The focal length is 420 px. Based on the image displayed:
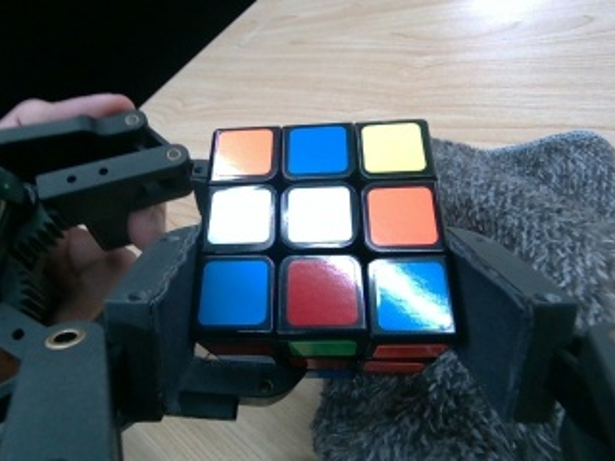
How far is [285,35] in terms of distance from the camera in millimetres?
443

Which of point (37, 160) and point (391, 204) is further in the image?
point (37, 160)

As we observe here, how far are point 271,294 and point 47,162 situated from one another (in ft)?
0.335

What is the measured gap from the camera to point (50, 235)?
12.8 cm

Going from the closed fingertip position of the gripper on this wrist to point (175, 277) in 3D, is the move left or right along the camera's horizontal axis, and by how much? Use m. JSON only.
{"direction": "left", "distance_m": 0.027}

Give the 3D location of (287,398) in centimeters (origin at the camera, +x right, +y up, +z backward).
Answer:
(-0.9, -7.2, -17.9)

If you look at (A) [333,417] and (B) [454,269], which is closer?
(B) [454,269]

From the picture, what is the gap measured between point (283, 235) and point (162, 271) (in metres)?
0.029

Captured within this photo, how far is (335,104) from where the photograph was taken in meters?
0.313

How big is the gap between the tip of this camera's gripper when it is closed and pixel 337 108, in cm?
22.0

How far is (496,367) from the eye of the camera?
0.241 ft

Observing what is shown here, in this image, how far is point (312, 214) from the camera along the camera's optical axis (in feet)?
0.310

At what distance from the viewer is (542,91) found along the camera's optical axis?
0.235m

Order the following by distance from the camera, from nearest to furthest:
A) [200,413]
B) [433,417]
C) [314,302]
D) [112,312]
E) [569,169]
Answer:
1. [112,312]
2. [314,302]
3. [200,413]
4. [433,417]
5. [569,169]

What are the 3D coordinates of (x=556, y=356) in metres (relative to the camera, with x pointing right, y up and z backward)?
(0.038, -0.020, -0.066)

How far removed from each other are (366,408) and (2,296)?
119 millimetres

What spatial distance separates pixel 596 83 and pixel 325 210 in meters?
0.207

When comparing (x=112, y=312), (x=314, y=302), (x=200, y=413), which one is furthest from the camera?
(x=200, y=413)

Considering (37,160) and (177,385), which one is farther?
(37,160)

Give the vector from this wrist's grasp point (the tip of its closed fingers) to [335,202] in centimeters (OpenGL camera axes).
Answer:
(0.4, 1.3, 1.7)

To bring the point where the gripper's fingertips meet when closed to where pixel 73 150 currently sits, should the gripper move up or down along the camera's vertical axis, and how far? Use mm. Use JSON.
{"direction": "up", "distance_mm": 34}

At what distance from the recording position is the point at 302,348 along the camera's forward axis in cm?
8.8

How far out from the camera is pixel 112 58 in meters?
0.856

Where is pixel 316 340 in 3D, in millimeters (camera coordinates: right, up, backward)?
(2, -22, -83)

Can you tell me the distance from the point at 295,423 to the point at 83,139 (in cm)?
13.5

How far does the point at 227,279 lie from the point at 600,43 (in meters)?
0.263

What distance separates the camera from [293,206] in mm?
96
